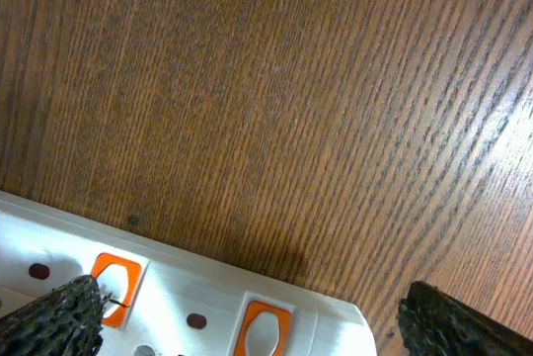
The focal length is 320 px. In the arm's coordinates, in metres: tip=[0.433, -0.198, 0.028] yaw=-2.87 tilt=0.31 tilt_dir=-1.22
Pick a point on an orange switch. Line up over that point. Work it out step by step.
Orange switch: pixel (263, 335)
Where the gripper would land: (257, 253)
Error right in the image ≈ 0.002 m
Error up in the image ≈ -0.021 m
Image right, in the arm's axes = (cos(yaw), sin(yaw)) = (cos(-2.87), sin(-2.87)) = (-0.963, -0.268)
Image up, in the arm's axes = (-sin(yaw), cos(yaw)) = (0.268, -0.963)
Move = error right · image right + error up · image up = 0.002 · (-0.963, -0.268) + (-0.021) · (0.268, -0.963) = (-0.008, 0.020) m
Goal = tip + move = (0.433, -0.198) + (-0.008, 0.020) = (0.425, -0.178) m
Distance to move = √((-0.008)² + 0.020²) = 0.022 m
Lined up to begin with (within 0.02 m)? 0.022 ≥ 0.02, so no
